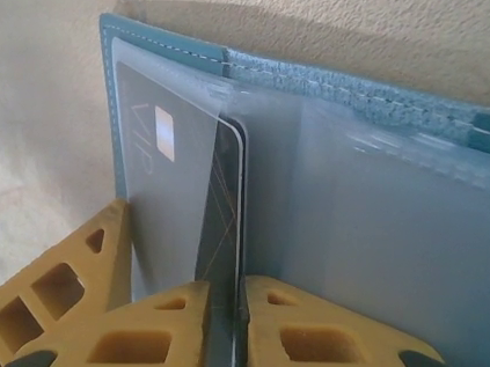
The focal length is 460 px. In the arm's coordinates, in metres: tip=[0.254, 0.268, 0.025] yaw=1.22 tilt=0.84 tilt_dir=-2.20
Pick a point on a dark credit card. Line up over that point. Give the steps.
Dark credit card: pixel (222, 196)
Going straight down, the gripper lands at: (231, 297)
Error right in the image ~ -0.004 m
Error up in the image ~ 0.021 m
Image right, in the arm's axes = (cos(yaw), sin(yaw)) = (cos(1.22), sin(1.22)) = (0.344, 0.939)
Image up, in the arm's axes = (-sin(yaw), cos(yaw)) = (-0.939, 0.344)
Move = error right * image right + error up * image up = -0.004 * (0.344, 0.939) + 0.021 * (-0.939, 0.344) = (-0.021, 0.003) m
Goal = tip + move = (0.254, 0.268) + (-0.021, 0.003) = (0.233, 0.271) m
Distance to move = sqrt((-0.021)**2 + 0.003**2) = 0.021 m
Lined up before the move (within 0.02 m)? 0.021 >= 0.02, so no
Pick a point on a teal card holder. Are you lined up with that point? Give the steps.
Teal card holder: pixel (169, 45)
Going straight down, the gripper lands at: (231, 297)
Error right in the image ~ -0.028 m
Error up in the image ~ 0.050 m
Image right, in the arm's axes = (cos(yaw), sin(yaw)) = (cos(1.22), sin(1.22)) = (0.344, 0.939)
Image up, in the arm's axes = (-sin(yaw), cos(yaw)) = (-0.939, 0.344)
Move = error right * image right + error up * image up = -0.028 * (0.344, 0.939) + 0.050 * (-0.939, 0.344) = (-0.057, -0.009) m
Goal = tip + move = (0.254, 0.268) + (-0.057, -0.009) = (0.197, 0.259) m
Distance to move = sqrt((-0.057)**2 + (-0.009)**2) = 0.058 m
Lined up (within 0.02 m)? 0.058 >= 0.02, so no
